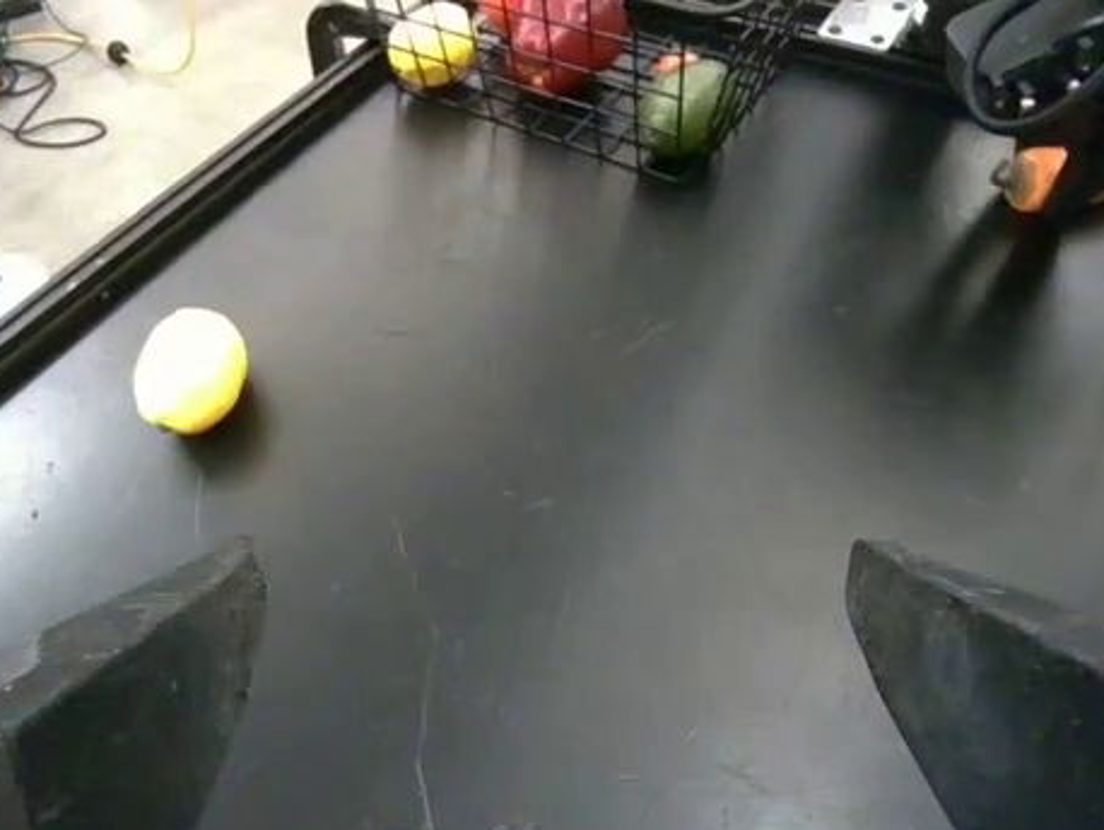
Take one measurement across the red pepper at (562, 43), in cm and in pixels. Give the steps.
True span: about 7.7 cm
Edges: (509, 43), (623, 43)
Span in pixels = 623 - 509 = 114 px
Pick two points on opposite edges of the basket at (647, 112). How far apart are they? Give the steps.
True span: about 26.1 cm
Edges: (401, 86), (767, 86)
Span in pixels = 767 - 401 = 366 px
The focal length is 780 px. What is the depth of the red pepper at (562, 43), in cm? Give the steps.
Distance from the camera = focal length * true span / span in pixels = 780 * 7.7 / 114 = 52.7 cm
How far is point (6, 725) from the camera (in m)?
0.059
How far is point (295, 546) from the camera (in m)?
0.354
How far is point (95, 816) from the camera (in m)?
0.068
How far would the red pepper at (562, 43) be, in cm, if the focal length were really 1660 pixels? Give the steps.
Distance from the camera = focal length * true span / span in pixels = 1660 * 7.7 / 114 = 112.1 cm
